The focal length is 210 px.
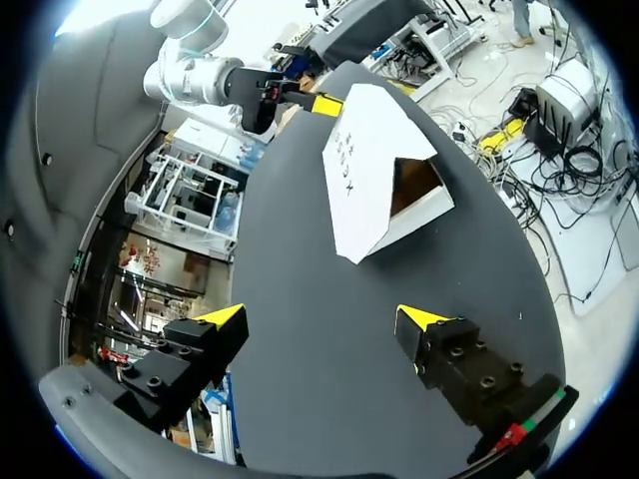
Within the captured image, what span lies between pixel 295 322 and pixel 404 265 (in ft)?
0.687

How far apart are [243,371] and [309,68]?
14.654 ft

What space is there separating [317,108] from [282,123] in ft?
5.117

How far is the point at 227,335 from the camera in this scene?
8.5cm

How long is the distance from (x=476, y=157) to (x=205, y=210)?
3.508m

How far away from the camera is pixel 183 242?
119.82 inches

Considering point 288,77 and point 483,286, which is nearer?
point 483,286

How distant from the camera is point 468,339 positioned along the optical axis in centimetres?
6.1

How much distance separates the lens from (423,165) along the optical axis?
0.207 m

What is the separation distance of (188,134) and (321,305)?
4575 mm

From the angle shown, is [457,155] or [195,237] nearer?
[457,155]

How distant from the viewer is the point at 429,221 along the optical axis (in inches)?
8.01

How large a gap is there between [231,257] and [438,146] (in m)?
3.656

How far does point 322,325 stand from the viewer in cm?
27.8

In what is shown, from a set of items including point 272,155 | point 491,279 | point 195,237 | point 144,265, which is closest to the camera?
point 491,279

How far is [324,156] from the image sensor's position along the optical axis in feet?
1.079

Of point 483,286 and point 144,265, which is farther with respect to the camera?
point 144,265

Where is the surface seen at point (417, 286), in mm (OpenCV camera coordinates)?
(97, 53, 193)

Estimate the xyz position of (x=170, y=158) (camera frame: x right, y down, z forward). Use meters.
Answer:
(-2.721, -1.374, 2.902)

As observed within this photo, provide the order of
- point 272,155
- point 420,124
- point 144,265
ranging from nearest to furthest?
point 420,124 → point 272,155 → point 144,265

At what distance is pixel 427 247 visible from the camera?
19.7 centimetres

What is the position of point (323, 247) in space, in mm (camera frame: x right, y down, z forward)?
(4, 21, 329)

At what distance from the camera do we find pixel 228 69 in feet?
0.787
